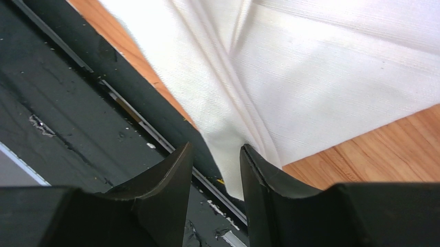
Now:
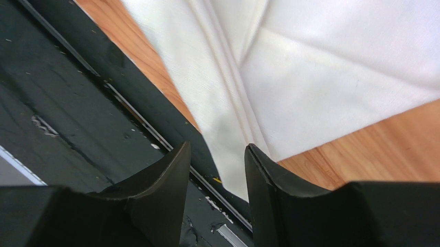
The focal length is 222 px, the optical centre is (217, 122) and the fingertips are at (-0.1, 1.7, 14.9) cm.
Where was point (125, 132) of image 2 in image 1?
[120, 130]
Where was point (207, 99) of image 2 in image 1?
[197, 94]
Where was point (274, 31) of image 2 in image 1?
[272, 7]
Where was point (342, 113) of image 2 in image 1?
[365, 104]
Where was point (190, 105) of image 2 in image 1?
[181, 101]
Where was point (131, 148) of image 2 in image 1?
[127, 147]
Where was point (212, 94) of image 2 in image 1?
[203, 88]
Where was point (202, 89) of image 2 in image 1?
[190, 84]
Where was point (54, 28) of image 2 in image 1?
[46, 24]
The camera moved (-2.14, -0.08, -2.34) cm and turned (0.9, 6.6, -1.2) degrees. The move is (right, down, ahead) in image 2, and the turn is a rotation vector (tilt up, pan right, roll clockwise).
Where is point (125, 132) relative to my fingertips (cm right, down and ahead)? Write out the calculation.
Same point in image 1: (120, 130)
Lens distortion: small
Corrected for the turn = (120, 130) rotated by (-0.9, -6.6, 1.2) degrees = (88, 132)
Shift in x = 88 - 125 = -37 px
Pixels from centre = 88 - 217 = -129 px
Depth = (focal length * move right - pixels from centre * move ahead) / shift = (222 * (-2.14) - (-129) * (-2.34)) / (-37) = (-475.08 - 301.86) / (-37) = -776.94 / (-37) = 21.0 cm
Right of the camera = (x - centre x) * depth / focal length = (125 - 217) * 21.0 / 222 = -8.7 cm
Down from the camera = (y - centre y) * depth / focal length = (132 - 122) * 21.0 / 222 = 0.9 cm
From the fingertips = (right, down, depth) - fingertips = (-8.7, 0.9, 21.0) - (-0.1, 1.7, 14.9) = (-8.6, -0.8, 6.1) cm
Between the fingers? no
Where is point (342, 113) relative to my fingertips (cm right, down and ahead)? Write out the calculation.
Same point in image 1: (365, 104)
Lens distortion: small
Corrected for the turn = (365, 104) rotated by (-0.9, -6.6, 1.2) degrees = (331, 111)
Shift in x = 331 - 342 = -11 px
Pixels from centre = 331 - 217 = 114 px
Depth = (focal length * move right - pixels from centre * move ahead) / shift = (222 * (-2.14) - 114 * (-2.34)) / (-11) = (-475.08 - (-266.76)) / (-11) = -208.32 / (-11) = 18.9 cm
Right of the camera ~ 10.8 cm
Down from the camera ~ -0.8 cm
From the fingertips = (right, down, depth) - fingertips = (10.8, -0.8, 18.9) - (-0.1, 1.7, 14.9) = (10.9, -2.5, 4.0) cm
Between the fingers? no
